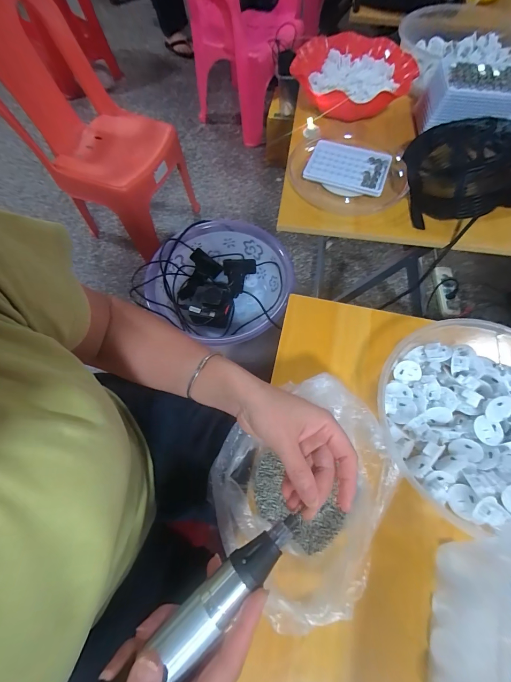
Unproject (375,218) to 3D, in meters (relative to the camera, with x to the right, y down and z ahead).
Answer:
(0.198, -0.202, 0.511)

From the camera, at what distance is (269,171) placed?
1500 mm

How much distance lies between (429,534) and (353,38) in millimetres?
1027

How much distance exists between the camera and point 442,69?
611mm

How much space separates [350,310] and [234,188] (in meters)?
1.229

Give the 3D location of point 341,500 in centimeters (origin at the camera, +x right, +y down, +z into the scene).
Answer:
(7.0, 12.9, 26.0)

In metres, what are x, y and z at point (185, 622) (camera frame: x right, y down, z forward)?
(-0.048, 0.194, 0.221)

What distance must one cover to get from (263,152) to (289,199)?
49.07 inches

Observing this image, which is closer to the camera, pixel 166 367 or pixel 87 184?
pixel 166 367

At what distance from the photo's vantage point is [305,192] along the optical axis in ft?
1.798

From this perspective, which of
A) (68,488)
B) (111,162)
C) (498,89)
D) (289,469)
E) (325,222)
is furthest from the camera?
(111,162)

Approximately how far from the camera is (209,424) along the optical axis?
1.401 feet

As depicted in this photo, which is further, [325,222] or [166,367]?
[325,222]

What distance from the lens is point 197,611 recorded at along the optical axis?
22.4 cm

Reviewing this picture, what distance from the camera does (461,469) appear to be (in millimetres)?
358

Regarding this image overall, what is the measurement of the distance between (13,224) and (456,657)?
0.527 meters

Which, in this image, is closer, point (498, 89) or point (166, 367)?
point (166, 367)

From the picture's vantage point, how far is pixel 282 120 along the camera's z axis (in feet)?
4.684

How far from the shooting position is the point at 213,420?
427 millimetres

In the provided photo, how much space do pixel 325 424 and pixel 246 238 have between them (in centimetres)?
55.3

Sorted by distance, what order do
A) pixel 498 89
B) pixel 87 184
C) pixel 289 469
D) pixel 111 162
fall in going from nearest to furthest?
pixel 289 469
pixel 498 89
pixel 87 184
pixel 111 162

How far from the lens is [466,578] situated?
315 mm

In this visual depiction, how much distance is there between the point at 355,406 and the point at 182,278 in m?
0.540
